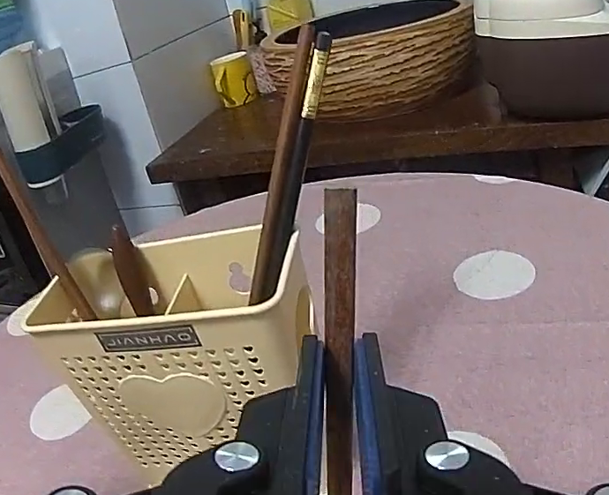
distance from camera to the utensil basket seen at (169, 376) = 24.9 cm
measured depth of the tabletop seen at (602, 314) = 36.1 cm
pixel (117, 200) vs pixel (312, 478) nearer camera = pixel (312, 478)
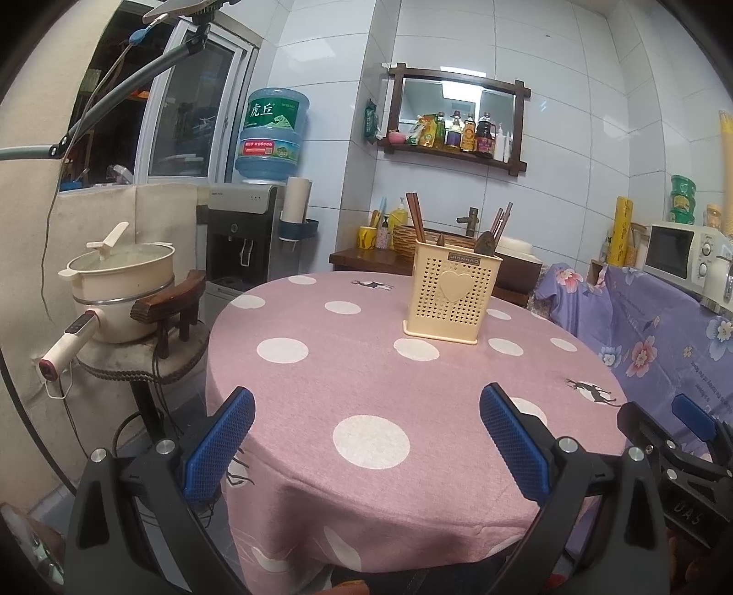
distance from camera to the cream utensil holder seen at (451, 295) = 43.6 cm
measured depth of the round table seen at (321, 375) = 32.3 cm
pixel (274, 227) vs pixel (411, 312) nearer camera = pixel (411, 312)
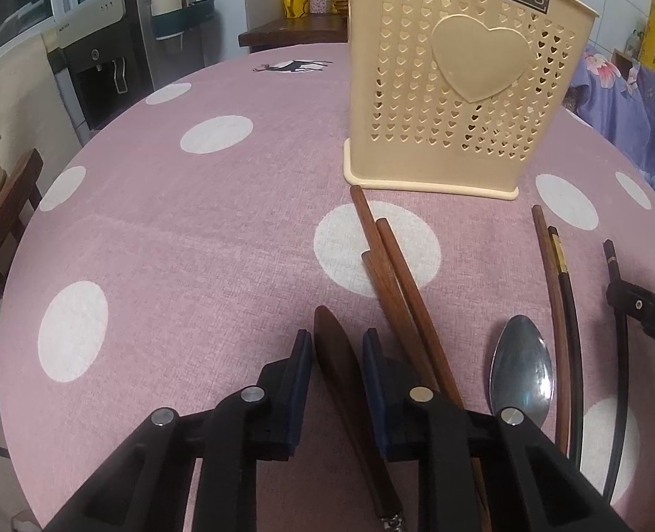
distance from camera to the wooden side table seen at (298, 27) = 59.5 cm
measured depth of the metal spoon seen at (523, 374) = 10.0 cm
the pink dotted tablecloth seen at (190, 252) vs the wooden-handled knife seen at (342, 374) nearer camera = the wooden-handled knife
